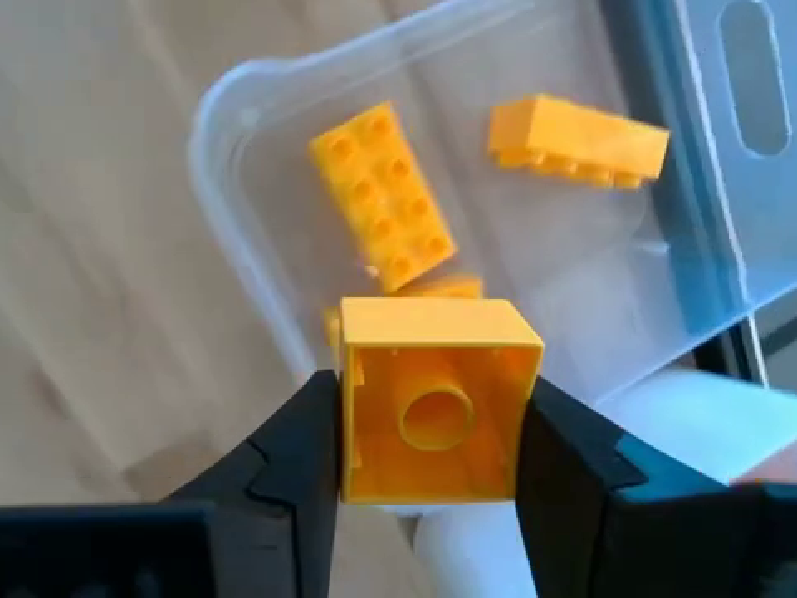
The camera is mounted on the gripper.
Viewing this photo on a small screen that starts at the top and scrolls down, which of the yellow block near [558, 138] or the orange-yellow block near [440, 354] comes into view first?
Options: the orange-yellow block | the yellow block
the yellow block
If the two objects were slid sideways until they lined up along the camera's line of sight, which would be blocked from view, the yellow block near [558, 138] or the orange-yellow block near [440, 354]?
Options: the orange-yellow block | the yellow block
the yellow block
